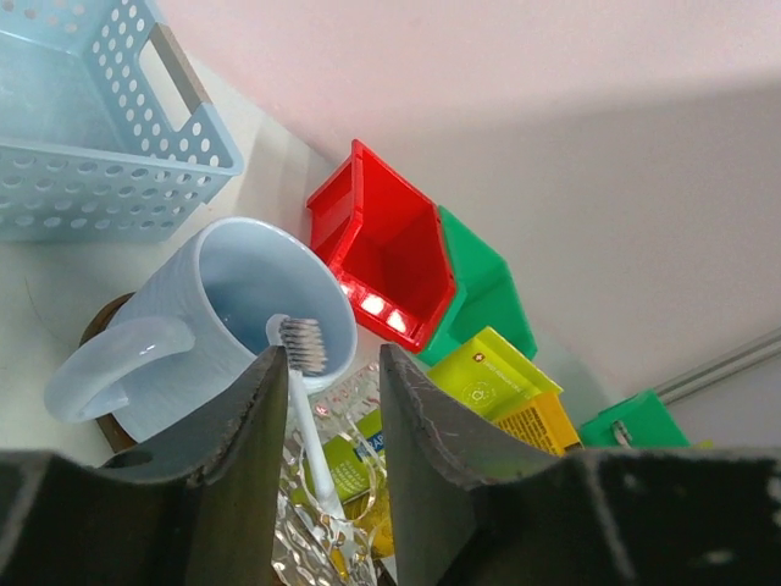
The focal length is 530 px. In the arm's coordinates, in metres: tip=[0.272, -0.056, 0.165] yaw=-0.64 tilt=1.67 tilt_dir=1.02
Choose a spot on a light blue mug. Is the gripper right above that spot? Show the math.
Light blue mug: at (181, 341)
Going straight down, the gripper lands at: (99, 547)
Gap right in the image ≈ -0.023 m, ignoring height (the point only appears right of the landing spot because of the viewpoint)
Gap up in the image ≈ 0.040 m
Image right, in the arm's axes = (cos(yaw), sin(yaw)) = (cos(-0.64), sin(-0.64)) = (0.802, -0.597)
Image up, in the arm's axes = (-sin(yaw), cos(yaw)) = (0.597, 0.802)
Move = gap right × image right + gap up × image up = -0.023 × (0.802, -0.597) + 0.040 × (0.597, 0.802) = (0.005, 0.046) m
New position = tip + move = (0.272, -0.056) + (0.005, 0.046) = (0.277, -0.010) m
Distance to move = √(0.005² + 0.046²) = 0.046 m
Lined up (within 0.02 m)? 0.046 ≥ 0.02, so no
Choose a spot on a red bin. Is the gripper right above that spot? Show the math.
Red bin: at (375, 238)
Going straight down, the gripper lands at: (99, 547)
Gap right in the image ≈ 0.184 m
Gap up in the image ≈ 0.380 m
Image right, in the arm's axes = (cos(yaw), sin(yaw)) = (cos(-0.64), sin(-0.64)) = (0.802, -0.597)
Image up, in the arm's axes = (-sin(yaw), cos(yaw)) = (0.597, 0.802)
Move = gap right × image right + gap up × image up = 0.184 × (0.802, -0.597) + 0.380 × (0.597, 0.802) = (0.374, 0.195) m
New position = tip + move = (0.272, -0.056) + (0.374, 0.195) = (0.646, 0.139) m
Distance to move = √(0.374² + 0.195²) = 0.422 m
Lined up (within 0.02 m)? 0.422 ≥ 0.02, so no
